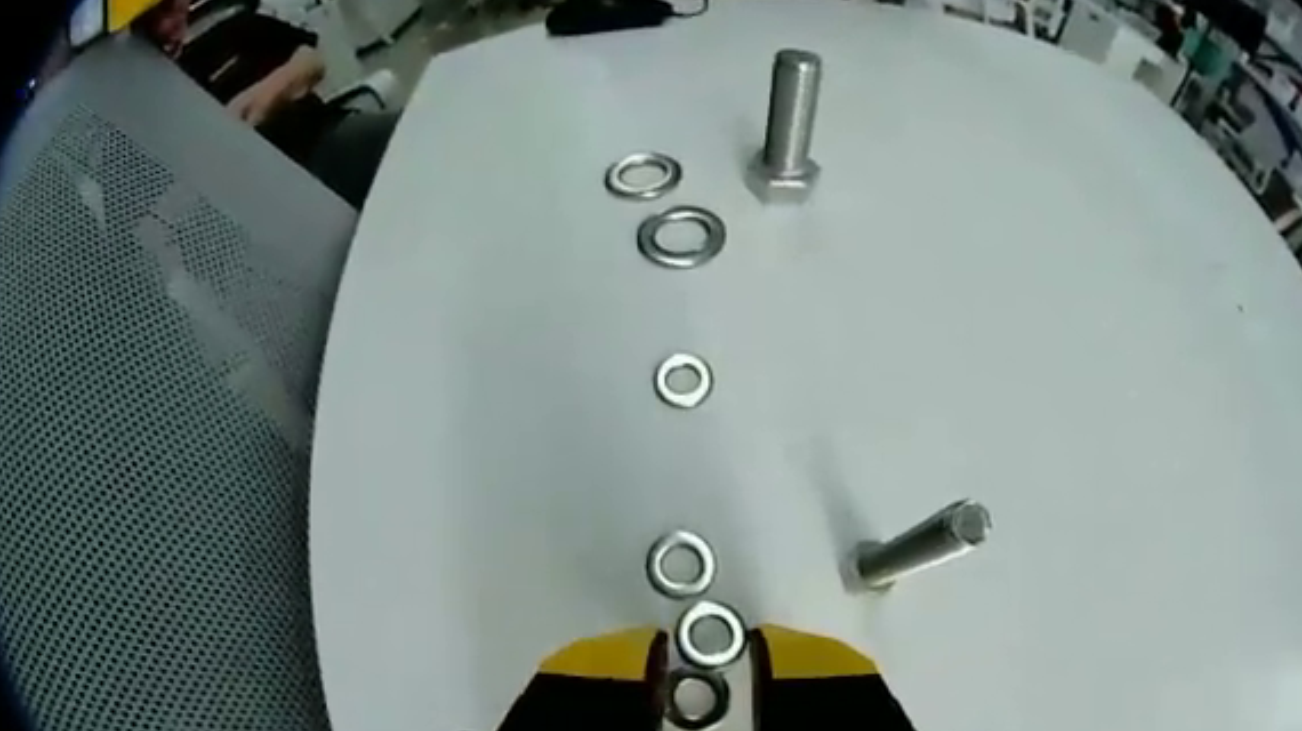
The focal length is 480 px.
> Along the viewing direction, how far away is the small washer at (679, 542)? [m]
Somewhere near 0.136 meters.
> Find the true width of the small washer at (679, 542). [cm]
roughly 2.0 centimeters
